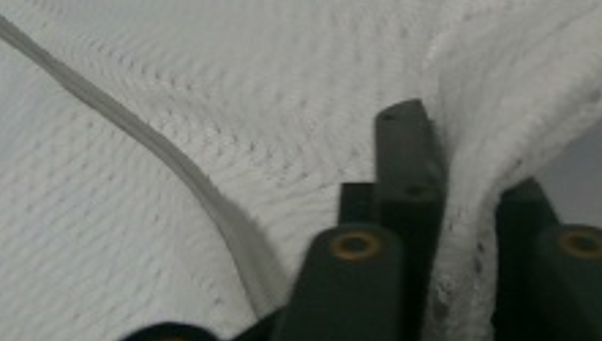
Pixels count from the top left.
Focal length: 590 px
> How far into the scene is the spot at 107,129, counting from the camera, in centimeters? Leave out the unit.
21.7
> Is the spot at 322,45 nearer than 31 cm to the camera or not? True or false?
true
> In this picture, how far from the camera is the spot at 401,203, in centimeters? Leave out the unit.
8.0
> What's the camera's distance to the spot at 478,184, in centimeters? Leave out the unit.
8.2
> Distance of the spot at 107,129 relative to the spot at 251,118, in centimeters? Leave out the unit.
6.6
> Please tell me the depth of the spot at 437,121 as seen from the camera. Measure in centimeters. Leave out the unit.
10.5
